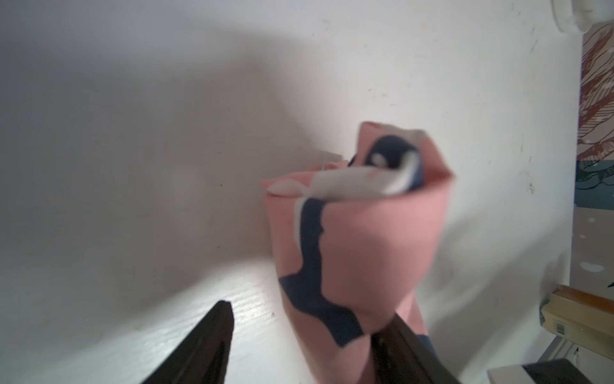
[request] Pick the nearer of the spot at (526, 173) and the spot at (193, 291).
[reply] The spot at (193, 291)
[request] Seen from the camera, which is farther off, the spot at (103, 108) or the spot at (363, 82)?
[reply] The spot at (363, 82)
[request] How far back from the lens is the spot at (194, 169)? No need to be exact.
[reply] 0.10 m
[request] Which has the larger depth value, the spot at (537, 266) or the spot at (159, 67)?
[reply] The spot at (537, 266)
